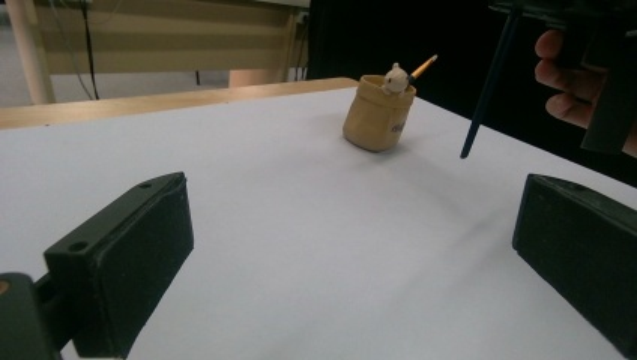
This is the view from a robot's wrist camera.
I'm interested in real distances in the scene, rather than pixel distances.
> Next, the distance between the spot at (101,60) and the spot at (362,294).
roughly 1.550 metres
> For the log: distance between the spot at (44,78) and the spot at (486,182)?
About 1.587 metres.
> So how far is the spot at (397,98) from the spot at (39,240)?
Close to 0.347 metres.
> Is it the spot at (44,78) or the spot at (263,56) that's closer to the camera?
Closer: the spot at (44,78)
